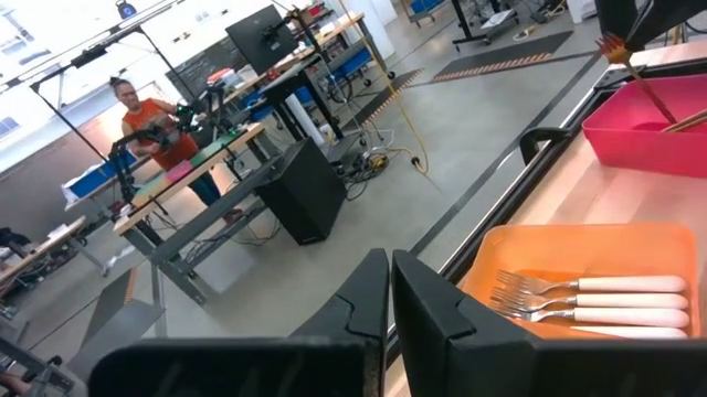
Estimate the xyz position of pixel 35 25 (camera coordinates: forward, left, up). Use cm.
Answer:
(378.7, 342.0, 187.8)

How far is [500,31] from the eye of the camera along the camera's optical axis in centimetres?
414.2

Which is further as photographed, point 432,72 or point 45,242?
point 45,242

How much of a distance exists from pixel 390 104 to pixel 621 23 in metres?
2.77

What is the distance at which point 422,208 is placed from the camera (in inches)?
89.66

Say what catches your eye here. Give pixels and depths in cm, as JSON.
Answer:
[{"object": "white-handled forks", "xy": [591, 300], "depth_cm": 36.0}]

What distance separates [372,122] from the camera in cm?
400.6

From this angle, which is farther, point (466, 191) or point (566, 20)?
point (566, 20)

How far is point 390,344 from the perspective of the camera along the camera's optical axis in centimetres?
43.9

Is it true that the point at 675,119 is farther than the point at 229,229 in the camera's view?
No

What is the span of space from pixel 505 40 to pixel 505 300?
13.726ft

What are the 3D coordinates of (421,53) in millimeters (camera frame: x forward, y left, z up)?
(5244, -953, 2183)

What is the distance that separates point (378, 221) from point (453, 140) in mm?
910

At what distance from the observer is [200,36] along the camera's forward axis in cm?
439.3

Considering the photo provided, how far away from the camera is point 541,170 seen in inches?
22.07

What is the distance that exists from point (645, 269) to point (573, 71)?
2822mm

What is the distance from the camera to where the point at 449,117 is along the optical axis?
3.11m

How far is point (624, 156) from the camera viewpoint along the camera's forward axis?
47.6 centimetres
